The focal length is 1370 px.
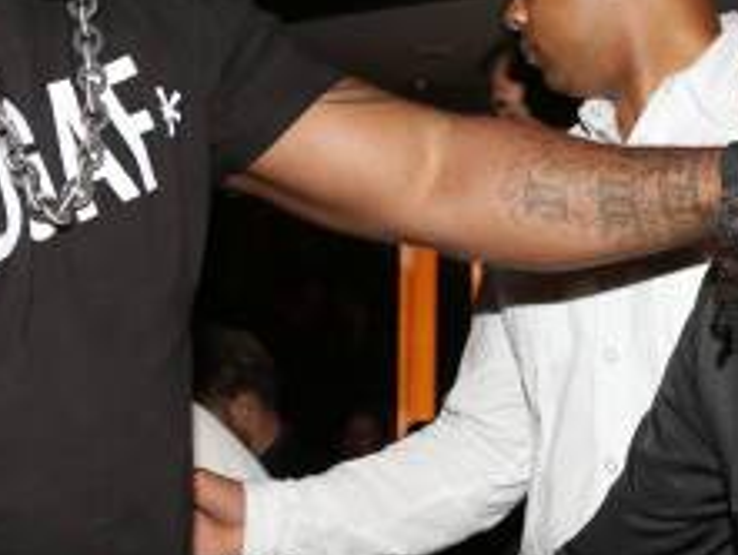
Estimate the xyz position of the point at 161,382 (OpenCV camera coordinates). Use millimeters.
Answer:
(-261, 133, 1822)

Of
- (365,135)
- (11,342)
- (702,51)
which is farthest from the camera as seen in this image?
(702,51)

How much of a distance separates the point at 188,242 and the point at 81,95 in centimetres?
24

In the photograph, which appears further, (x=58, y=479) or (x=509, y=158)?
(x=509, y=158)

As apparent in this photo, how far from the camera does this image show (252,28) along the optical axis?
7.01 ft

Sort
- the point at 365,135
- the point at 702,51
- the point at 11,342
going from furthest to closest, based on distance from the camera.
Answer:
1. the point at 702,51
2. the point at 365,135
3. the point at 11,342

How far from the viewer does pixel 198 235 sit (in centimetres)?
189

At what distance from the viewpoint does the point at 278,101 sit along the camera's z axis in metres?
2.13

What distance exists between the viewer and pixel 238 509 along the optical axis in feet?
8.04

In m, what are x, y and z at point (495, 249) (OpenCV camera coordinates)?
(0.21, -0.05, 2.24)

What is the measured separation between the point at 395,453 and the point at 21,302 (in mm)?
1188

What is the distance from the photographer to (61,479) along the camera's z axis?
1.68 m

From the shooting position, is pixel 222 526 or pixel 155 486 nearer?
pixel 155 486

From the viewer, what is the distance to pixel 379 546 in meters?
2.61

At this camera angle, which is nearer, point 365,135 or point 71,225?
point 71,225

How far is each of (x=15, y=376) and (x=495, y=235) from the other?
2.82 feet

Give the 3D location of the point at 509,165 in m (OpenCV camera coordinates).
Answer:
(0.23, -0.18, 2.25)

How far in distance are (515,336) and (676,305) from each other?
0.35 metres

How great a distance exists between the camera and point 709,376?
1.82m

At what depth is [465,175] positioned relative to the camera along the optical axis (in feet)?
7.36

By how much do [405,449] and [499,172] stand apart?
2.36 feet

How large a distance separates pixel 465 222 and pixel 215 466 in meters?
0.81

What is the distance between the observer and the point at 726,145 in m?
2.28
